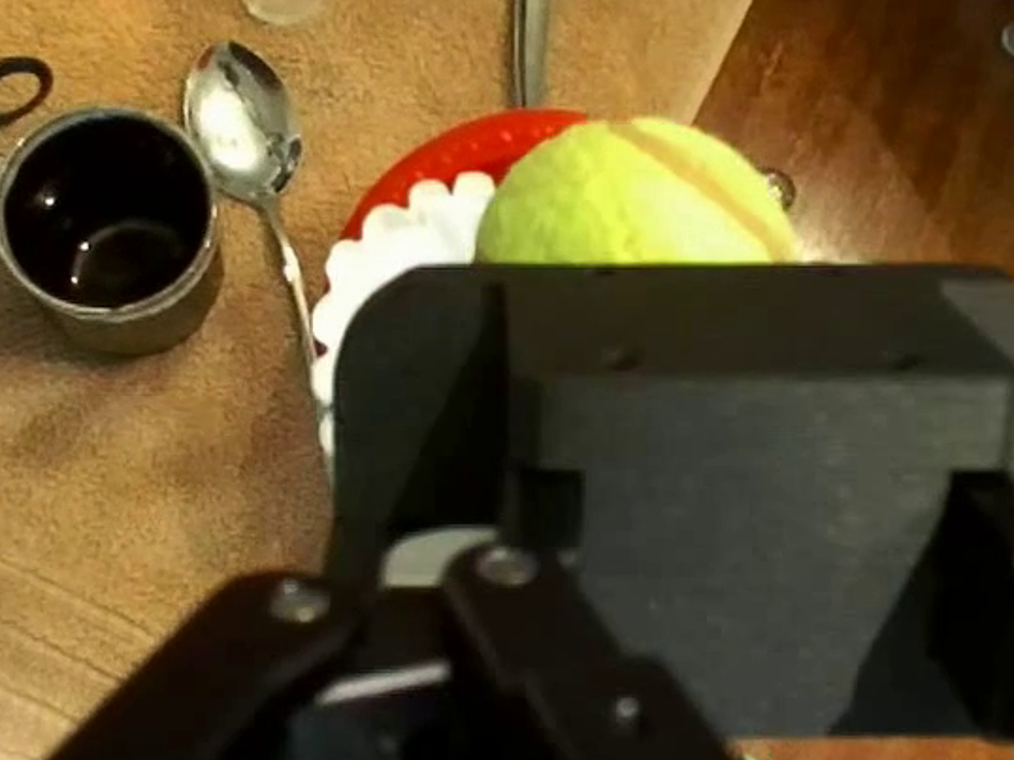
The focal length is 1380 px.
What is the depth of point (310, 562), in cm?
51.7
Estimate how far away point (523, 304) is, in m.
0.159
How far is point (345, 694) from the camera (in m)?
0.113
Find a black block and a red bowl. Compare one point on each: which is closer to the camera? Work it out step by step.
Black block: at (768, 447), depth ≈ 14.5 cm
Red bowl: at (485, 140), depth ≈ 45.8 cm
Depths: 14.5 < 45.8
Answer: black block
